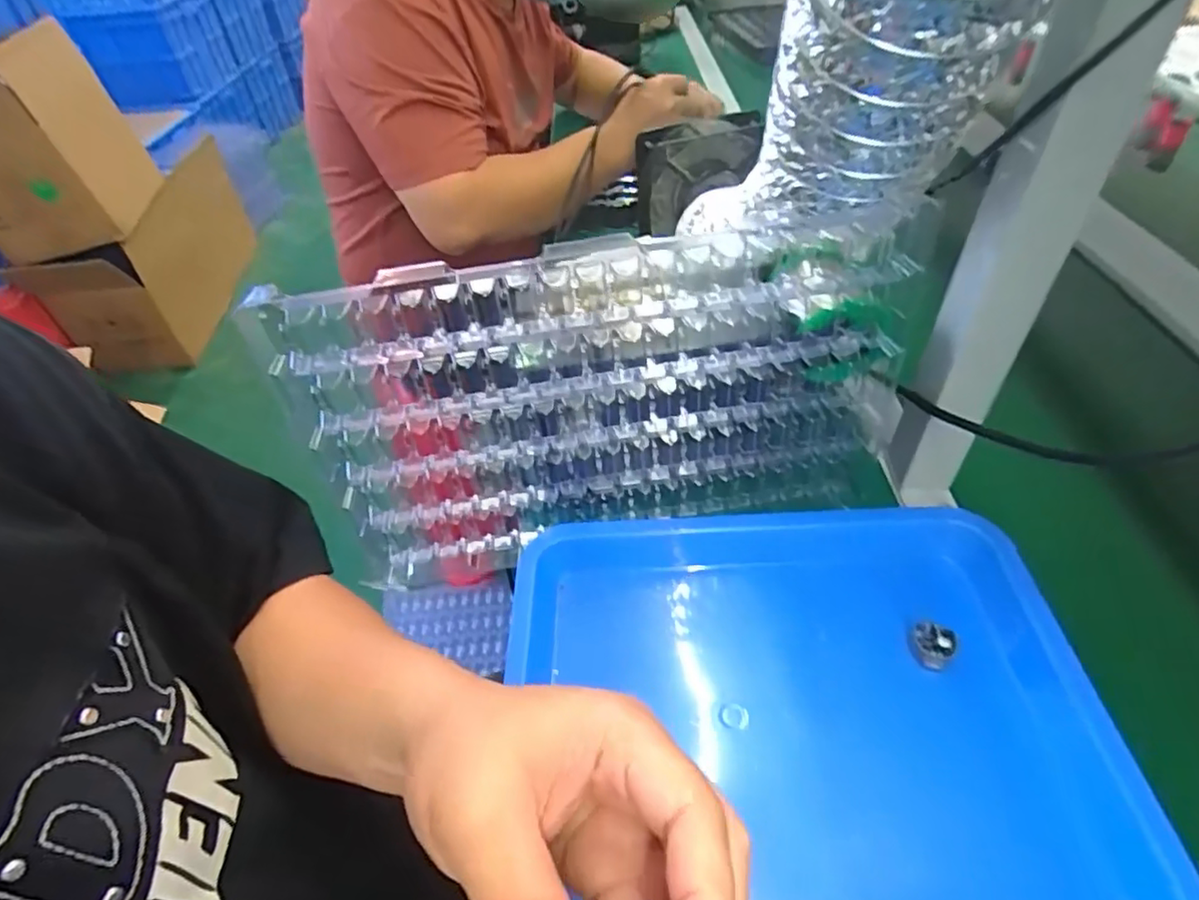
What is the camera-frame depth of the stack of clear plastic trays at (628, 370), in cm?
41.1
